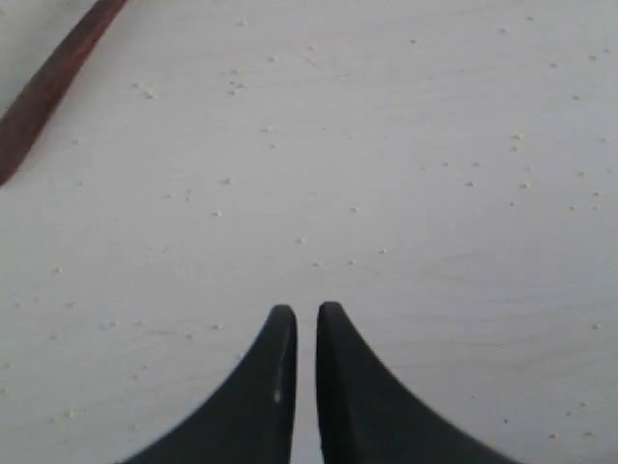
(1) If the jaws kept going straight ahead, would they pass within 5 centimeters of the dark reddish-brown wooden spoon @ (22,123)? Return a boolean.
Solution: False
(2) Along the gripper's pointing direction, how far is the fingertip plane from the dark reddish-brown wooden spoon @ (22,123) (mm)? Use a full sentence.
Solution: The forward distance from the fingertips along the tool axis to the dark reddish-brown wooden spoon @ (22,123) is 97 millimeters.
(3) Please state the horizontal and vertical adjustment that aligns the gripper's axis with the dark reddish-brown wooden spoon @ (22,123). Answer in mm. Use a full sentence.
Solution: It's 115 millimeters to the left and 37 millimeters up in the gripper's frame.
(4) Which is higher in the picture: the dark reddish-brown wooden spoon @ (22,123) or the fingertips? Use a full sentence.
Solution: The dark reddish-brown wooden spoon @ (22,123) is higher in the picture.
